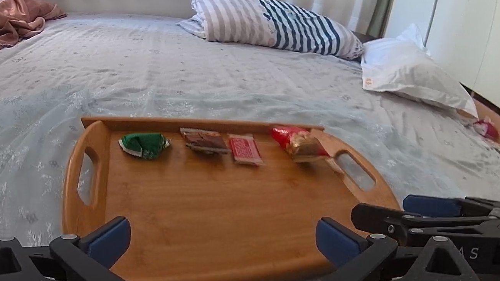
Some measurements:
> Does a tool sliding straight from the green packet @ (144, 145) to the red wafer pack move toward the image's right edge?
yes
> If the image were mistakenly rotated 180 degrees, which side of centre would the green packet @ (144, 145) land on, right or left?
right
